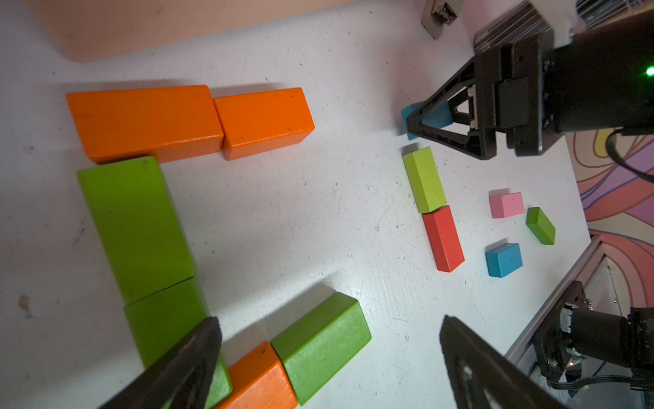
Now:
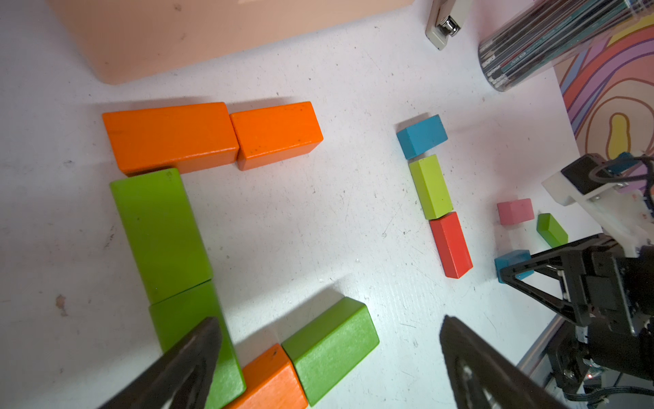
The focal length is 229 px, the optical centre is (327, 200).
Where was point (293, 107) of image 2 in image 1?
[282, 93]
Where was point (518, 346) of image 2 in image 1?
[506, 337]
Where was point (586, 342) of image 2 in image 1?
[569, 331]
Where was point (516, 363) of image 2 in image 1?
[505, 354]
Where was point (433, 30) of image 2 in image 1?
[428, 18]
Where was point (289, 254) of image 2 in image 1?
[279, 249]
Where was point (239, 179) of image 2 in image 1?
[225, 169]
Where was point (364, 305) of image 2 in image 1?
[356, 300]
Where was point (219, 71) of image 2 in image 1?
[202, 52]
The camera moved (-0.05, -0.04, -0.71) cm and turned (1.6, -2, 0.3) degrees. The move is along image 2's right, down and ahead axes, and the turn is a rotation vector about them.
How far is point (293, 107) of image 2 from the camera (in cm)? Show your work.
Match in image 1: (282, 93)
Lens distortion: small, but non-square pixels can throw off triangulation
Depth ≈ 15.7 cm
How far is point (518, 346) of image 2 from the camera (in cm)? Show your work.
Match in image 1: (506, 337)
Lens distortion: small, but non-square pixels can throw off triangulation
Depth ≈ 28.4 cm
